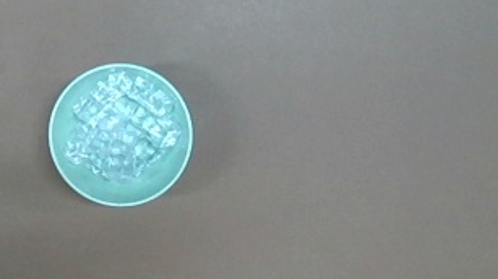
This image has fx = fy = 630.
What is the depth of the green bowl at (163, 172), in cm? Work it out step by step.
Actual span ≈ 13.5 cm
Edges: (49, 134), (192, 134)
Apparent span = 192 - 49 = 143 px
Distance = focal length * actual span / apparent span = 630 * 13.5 / 143 = 59.5 cm
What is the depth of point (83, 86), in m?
0.597
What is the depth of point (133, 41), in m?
0.628
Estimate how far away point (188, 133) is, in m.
0.584
